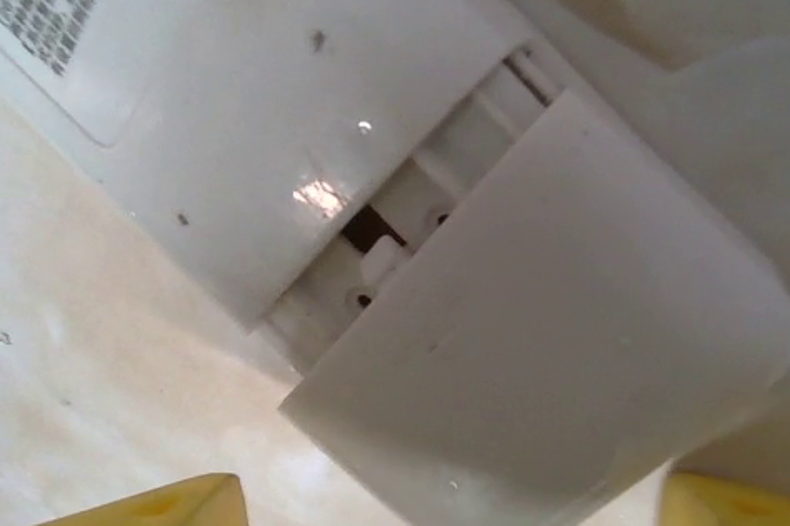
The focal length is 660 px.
- estimated width of the battery cover: 3.5 cm.
